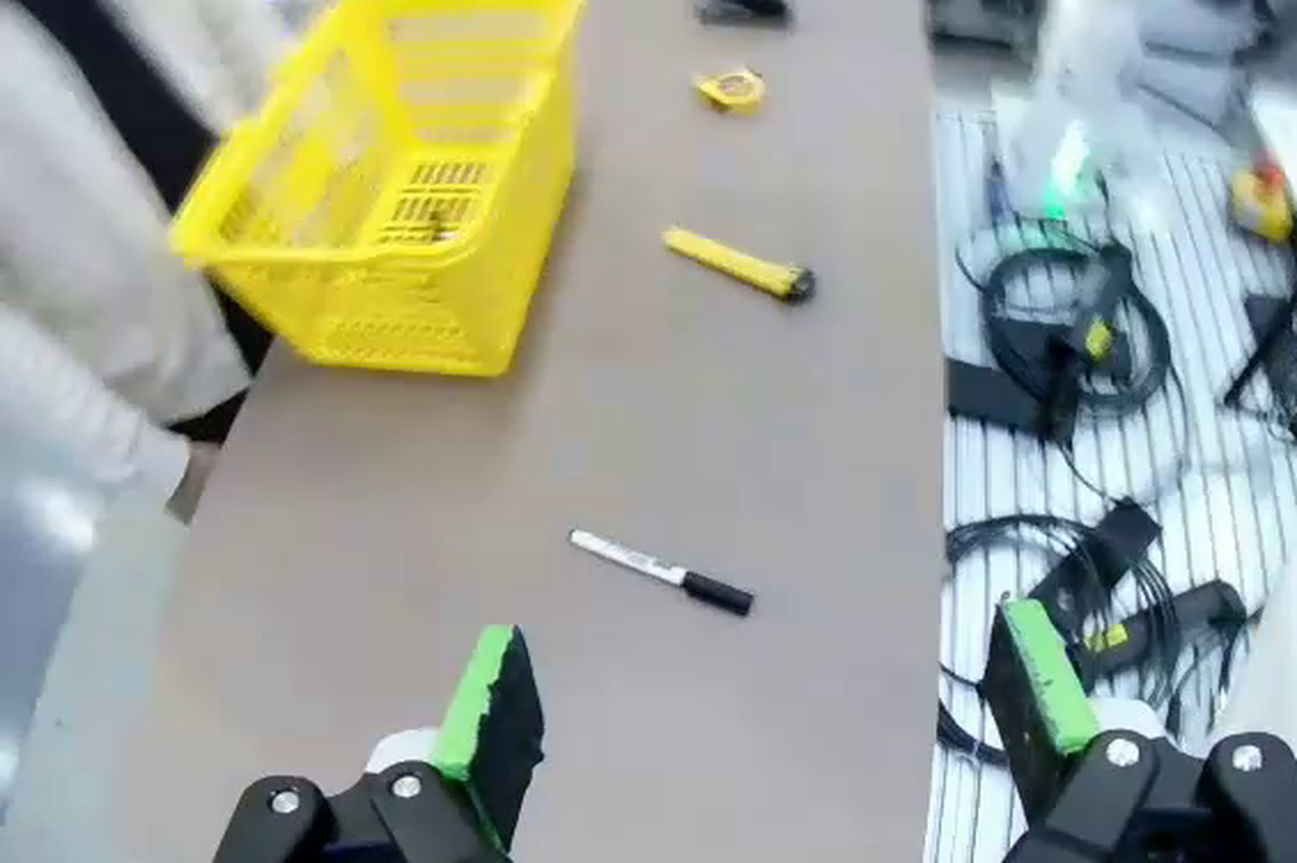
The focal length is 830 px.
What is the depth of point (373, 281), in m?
0.529
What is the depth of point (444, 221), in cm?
76.1
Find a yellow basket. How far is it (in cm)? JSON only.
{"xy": [379, 212], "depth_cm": 76.8}
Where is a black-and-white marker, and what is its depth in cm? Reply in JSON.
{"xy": [712, 591], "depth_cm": 55.2}
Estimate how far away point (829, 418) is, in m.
0.635
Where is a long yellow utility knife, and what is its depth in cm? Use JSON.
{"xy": [793, 285], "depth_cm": 69.1}
